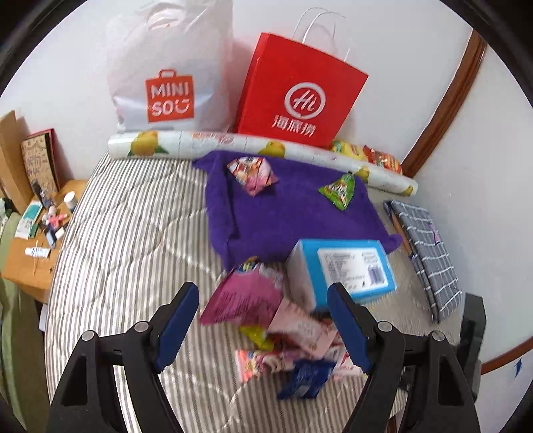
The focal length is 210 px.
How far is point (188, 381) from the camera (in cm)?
16.6
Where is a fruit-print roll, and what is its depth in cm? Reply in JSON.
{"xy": [233, 142], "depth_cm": 35.0}
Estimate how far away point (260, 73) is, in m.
0.287
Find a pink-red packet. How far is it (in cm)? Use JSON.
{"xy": [252, 173], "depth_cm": 32.3}
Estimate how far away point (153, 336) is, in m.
0.065
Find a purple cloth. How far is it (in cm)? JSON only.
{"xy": [286, 216], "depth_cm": 34.7}
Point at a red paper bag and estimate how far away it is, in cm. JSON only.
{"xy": [296, 97], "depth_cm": 33.5}
